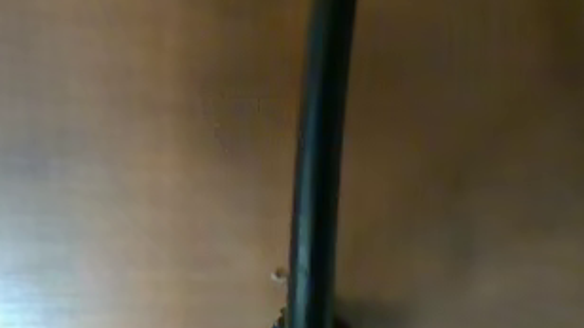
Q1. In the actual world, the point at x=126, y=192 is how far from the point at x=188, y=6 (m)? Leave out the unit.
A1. 0.028

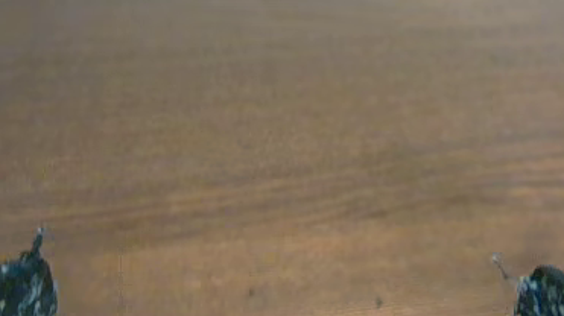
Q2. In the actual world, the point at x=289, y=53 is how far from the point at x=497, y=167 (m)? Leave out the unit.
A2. 0.176

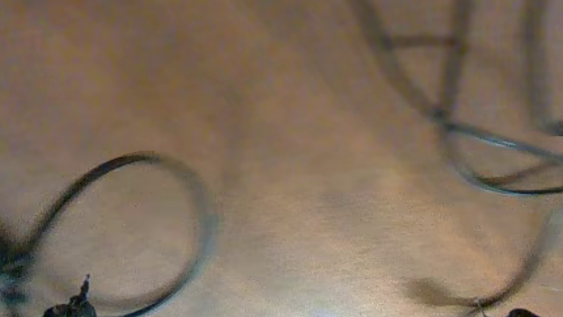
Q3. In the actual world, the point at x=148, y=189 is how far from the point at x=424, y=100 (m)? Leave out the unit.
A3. 0.138

